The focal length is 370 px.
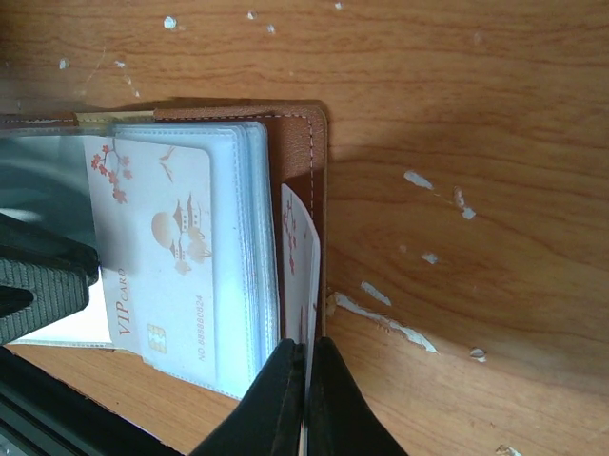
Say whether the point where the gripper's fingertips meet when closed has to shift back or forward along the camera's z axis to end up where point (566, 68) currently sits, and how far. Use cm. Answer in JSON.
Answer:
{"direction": "back", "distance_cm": 2.0}

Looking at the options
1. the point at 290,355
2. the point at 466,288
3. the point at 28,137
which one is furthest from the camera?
the point at 28,137

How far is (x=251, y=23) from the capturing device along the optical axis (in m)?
0.104

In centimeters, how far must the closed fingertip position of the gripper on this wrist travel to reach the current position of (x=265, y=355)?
3.4

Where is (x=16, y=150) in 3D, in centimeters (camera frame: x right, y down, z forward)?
(-11.9, -3.1, 15.2)

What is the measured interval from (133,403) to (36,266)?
0.338 ft

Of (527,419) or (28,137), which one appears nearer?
(527,419)

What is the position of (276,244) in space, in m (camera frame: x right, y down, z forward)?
(-0.009, 0.006, 0.117)

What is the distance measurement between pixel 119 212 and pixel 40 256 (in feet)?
0.091

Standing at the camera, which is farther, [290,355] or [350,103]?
[350,103]

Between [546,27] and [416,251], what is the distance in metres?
0.057

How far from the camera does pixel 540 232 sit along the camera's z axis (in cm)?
8.6

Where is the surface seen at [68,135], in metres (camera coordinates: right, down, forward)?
(-0.088, -0.034, 0.137)

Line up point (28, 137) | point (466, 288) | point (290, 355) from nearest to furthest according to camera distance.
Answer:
1. point (290, 355)
2. point (466, 288)
3. point (28, 137)

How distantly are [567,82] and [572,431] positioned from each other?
0.086 meters

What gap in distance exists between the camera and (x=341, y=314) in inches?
4.60

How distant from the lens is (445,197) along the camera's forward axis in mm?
94

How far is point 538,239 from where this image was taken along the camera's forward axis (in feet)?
0.285

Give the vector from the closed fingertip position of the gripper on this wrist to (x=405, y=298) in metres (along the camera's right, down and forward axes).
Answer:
(0.027, -0.012, 0.010)

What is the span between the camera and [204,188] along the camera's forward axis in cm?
11.3

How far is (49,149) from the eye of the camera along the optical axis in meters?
0.144

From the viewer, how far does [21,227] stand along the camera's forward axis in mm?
131

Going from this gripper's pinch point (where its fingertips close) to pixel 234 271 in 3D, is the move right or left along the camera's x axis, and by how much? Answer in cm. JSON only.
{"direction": "left", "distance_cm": 2.3}

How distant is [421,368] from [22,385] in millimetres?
280

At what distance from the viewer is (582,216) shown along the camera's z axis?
0.082 m

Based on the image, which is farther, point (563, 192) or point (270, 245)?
point (270, 245)
